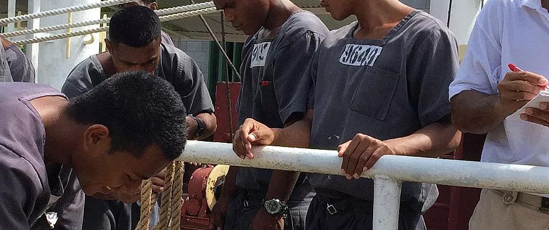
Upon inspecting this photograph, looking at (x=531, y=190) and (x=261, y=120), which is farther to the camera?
(x=261, y=120)

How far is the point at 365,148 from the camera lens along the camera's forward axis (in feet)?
8.19

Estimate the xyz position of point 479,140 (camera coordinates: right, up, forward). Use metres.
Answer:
(1.05, -0.13, 5.32)

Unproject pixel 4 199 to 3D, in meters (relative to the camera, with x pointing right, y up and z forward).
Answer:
(-0.55, -0.17, 2.06)

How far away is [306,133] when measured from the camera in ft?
11.3

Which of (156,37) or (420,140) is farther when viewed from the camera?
(156,37)

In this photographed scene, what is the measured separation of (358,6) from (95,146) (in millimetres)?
1427

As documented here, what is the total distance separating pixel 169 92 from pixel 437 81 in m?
1.18

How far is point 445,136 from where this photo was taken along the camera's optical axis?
3097 millimetres

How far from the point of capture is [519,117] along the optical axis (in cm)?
262

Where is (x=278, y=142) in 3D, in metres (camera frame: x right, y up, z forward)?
(0.01, -0.09, 3.35)

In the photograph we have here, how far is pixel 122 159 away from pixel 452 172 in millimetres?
760

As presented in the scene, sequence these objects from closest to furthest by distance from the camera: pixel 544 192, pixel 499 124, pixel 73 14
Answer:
pixel 544 192 → pixel 499 124 → pixel 73 14

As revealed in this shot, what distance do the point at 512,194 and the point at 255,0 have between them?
156 centimetres

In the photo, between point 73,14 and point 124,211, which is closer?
point 124,211

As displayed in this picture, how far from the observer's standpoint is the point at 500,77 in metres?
2.82

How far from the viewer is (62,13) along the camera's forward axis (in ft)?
16.9

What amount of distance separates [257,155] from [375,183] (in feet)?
1.18

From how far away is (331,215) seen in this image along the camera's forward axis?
3321 mm

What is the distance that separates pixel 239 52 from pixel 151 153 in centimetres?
1532

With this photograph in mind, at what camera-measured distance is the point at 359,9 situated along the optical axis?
3.36 m

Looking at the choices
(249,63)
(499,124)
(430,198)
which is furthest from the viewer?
(249,63)

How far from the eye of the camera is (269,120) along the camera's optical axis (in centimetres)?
381
